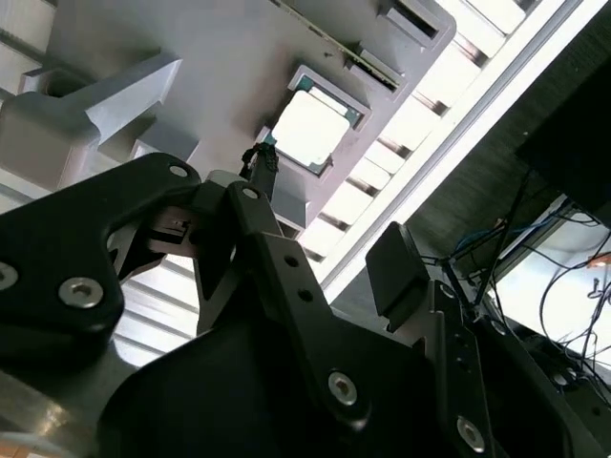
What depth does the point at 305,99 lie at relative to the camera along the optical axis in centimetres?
24.6

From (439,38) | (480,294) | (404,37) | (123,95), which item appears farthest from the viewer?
(480,294)

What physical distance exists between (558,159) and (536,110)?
17.6cm

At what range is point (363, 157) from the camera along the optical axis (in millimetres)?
291

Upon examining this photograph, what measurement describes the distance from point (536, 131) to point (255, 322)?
4.291 ft

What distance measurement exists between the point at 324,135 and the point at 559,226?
1.188 m

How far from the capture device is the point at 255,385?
0.067 m

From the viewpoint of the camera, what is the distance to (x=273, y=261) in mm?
87

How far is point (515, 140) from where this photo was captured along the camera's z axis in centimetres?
115.5

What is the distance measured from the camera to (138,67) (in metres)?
0.205

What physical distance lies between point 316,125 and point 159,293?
227 millimetres

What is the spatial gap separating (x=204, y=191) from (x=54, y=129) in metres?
0.064

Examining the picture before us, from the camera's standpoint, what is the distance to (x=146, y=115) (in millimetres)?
267

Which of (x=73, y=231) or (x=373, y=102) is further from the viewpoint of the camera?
(x=373, y=102)

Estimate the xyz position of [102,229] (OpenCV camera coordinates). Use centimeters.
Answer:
(-4.2, 0.1, 7.8)

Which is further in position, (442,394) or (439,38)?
(439,38)

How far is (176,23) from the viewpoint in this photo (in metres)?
0.236

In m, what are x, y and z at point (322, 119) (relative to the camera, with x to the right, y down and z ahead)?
(0.012, -0.071, 0.253)

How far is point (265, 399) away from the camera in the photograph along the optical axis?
2.56 inches

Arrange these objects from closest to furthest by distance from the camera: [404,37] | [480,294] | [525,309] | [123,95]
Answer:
[123,95]
[404,37]
[480,294]
[525,309]

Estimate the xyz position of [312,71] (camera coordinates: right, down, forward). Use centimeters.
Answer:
(0.5, -9.8, 23.9)

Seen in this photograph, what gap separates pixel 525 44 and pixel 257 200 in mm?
238

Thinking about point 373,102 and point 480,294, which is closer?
point 373,102
